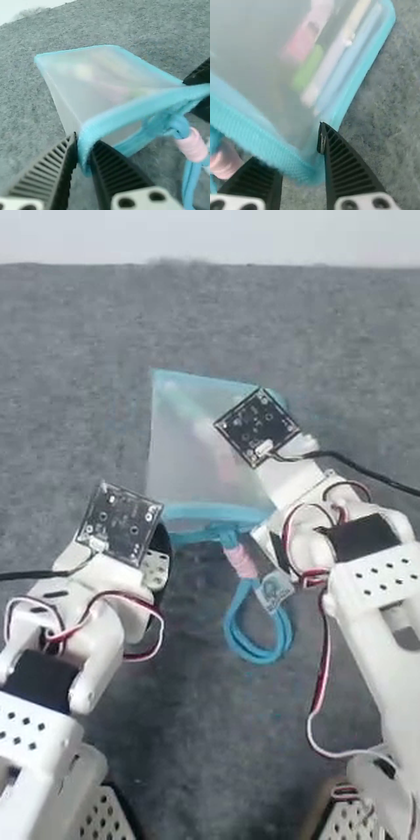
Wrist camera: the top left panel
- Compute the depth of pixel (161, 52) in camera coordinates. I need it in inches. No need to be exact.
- 12 in
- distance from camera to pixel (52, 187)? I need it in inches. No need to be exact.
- 3 in
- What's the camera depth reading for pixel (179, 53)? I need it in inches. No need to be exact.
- 11 in
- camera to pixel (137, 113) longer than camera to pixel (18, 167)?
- no
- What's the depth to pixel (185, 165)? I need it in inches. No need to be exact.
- 8 in
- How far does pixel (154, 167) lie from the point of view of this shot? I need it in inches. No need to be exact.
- 8 in
